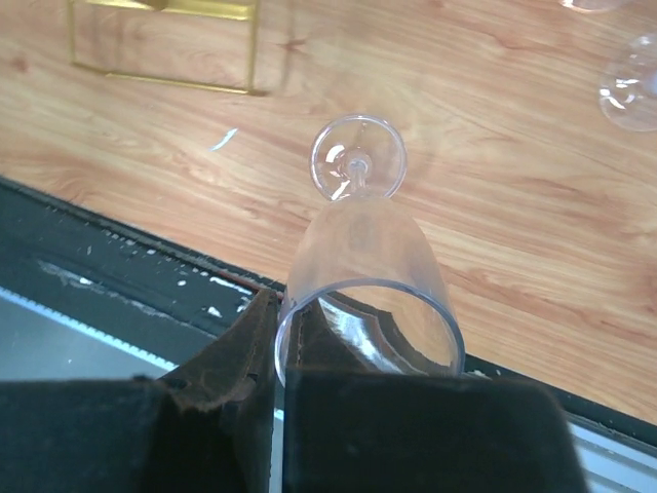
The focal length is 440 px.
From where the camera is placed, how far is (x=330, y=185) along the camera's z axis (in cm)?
38.2

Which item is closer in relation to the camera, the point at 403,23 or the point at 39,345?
the point at 403,23

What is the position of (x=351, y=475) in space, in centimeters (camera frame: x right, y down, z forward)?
(0.2, 1.5, 3.0)

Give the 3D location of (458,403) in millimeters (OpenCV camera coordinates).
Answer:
(10, 12, 33)

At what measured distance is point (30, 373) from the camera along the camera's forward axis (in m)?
0.502

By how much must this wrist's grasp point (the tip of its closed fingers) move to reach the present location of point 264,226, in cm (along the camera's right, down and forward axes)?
(-4.3, -3.6, 25.5)

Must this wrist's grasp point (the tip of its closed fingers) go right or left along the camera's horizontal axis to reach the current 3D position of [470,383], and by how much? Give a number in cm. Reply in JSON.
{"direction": "right", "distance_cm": 2.7}

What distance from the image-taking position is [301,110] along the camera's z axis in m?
0.366

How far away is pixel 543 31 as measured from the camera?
1.067ft

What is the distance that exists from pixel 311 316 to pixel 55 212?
0.423 meters

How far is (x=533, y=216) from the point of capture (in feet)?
1.206

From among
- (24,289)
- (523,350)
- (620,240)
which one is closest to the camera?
(620,240)

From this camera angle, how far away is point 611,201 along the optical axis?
356mm

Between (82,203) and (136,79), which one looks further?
(82,203)

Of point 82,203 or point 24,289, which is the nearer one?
point 82,203

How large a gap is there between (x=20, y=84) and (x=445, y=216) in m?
0.410

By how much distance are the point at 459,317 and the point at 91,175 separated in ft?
1.223

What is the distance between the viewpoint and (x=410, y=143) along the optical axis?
363 mm

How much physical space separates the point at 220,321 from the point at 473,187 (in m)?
0.271

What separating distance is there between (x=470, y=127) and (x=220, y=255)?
0.248 m

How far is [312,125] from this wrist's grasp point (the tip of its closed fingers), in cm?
25.0

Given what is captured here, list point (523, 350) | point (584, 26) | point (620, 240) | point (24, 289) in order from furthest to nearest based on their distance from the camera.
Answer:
point (24, 289), point (523, 350), point (620, 240), point (584, 26)

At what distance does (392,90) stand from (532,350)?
0.847ft

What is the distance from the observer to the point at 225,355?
86mm

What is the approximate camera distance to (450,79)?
0.343 meters

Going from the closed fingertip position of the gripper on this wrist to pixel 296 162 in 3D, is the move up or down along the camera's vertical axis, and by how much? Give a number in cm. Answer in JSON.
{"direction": "up", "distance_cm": 9.0}

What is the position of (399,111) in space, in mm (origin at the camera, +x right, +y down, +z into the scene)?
(56, -108, 356)
